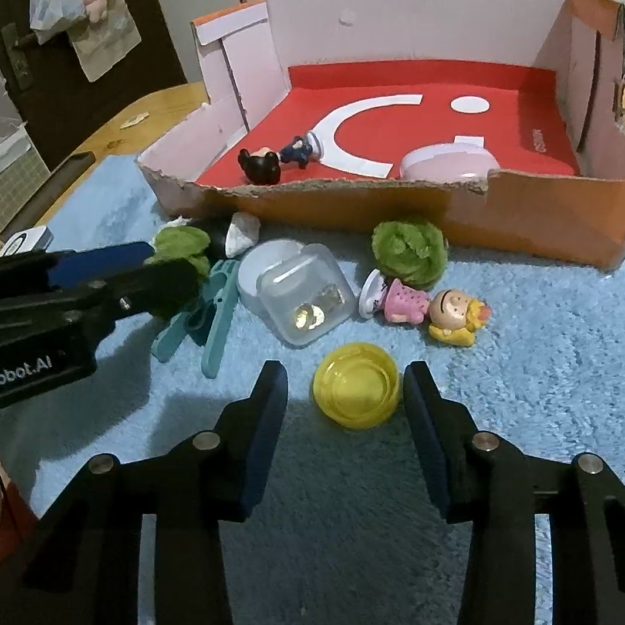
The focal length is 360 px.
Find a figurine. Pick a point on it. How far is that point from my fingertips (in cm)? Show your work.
Where the fingertips would meet: at (342, 393), depth ≈ 12.9 cm
Figurine: at (458, 314), depth ≈ 13.1 cm
Ahead = object depth - fingertip depth = 13.1 - 12.9 = 0.2 cm
Right of the fingertips ≈ 4.4 cm
Down from the fingertips ≈ -2.9 cm
Distance = sqrt(ahead^2 + right^2 + down^2) = sqrt(0.2^2 + 4.4^2 + (-2.9)^2) = 5.3 cm
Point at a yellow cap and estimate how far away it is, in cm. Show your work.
Location: (357, 380)
Edge pixels: (355, 343), (355, 428)
Span in the image = 428 - 343 = 85 px
Actual span ≈ 3.1 cm
Distance = focal length * actual span / span in the image = 360 * 3.1 / 85 = 13.1 cm
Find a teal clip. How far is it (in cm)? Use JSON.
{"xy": [203, 319], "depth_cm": 15.8}
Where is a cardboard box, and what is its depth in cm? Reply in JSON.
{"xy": [578, 218], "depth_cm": 11.6}
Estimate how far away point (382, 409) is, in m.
0.119
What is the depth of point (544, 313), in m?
0.133
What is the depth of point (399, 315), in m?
0.144
